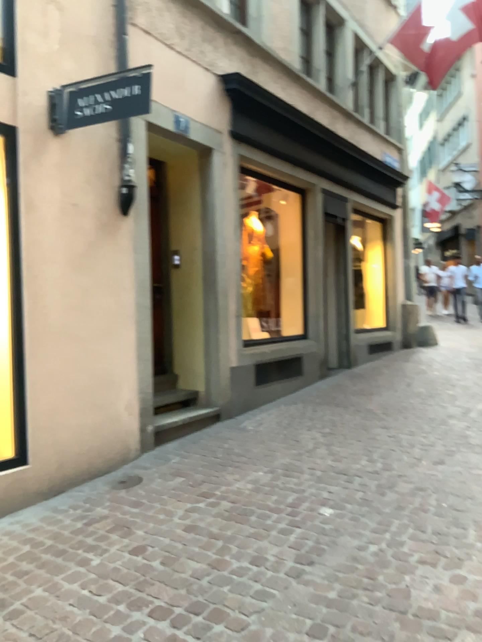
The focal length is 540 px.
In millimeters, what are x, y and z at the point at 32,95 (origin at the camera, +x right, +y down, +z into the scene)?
(-1378, -1455, 3590)

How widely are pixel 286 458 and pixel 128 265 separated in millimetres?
1934

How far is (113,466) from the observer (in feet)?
13.3

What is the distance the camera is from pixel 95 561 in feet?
8.82

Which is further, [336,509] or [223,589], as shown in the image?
[336,509]

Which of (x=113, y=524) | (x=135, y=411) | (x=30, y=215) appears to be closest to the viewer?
(x=113, y=524)

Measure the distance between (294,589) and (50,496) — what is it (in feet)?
6.28

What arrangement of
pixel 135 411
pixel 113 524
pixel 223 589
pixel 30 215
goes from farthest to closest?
pixel 135 411 > pixel 30 215 > pixel 113 524 > pixel 223 589

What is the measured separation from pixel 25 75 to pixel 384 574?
3.61m

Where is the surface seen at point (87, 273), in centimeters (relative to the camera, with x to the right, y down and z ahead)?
(-111, -30, 393)

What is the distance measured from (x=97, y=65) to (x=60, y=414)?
259 centimetres

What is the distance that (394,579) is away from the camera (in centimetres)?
238

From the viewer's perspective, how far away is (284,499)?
3.38 meters

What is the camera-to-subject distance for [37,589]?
96.9 inches

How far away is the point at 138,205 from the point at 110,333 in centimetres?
103

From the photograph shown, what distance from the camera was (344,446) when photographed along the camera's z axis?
4.35 meters

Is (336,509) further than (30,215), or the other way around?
(30,215)

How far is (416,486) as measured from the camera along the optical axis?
137 inches

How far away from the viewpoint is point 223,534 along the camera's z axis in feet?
9.60

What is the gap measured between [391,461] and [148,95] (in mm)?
3128

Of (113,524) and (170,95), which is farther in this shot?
(170,95)

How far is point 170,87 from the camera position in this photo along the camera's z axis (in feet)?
14.4

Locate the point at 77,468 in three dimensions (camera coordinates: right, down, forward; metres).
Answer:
(-1.14, 1.09, 3.79)
